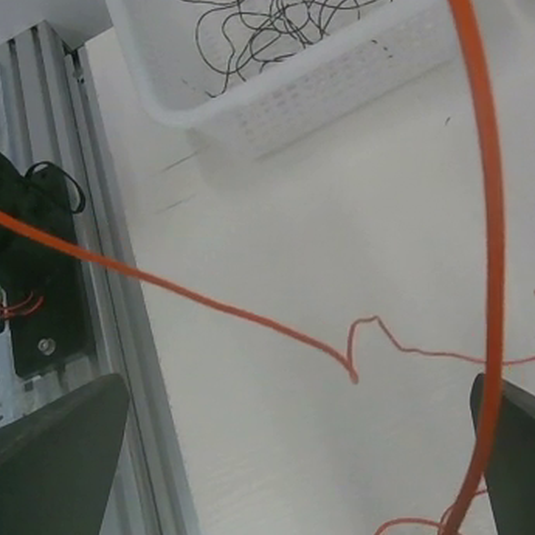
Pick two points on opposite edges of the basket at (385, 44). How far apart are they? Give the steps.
Physical size ≈ 24.8 cm
Opposite edges: (124, 54), (455, 54)
Size in the image = 455 - 124 = 331 px
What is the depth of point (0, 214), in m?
0.426
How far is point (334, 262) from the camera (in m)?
0.444
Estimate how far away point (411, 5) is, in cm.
37.4
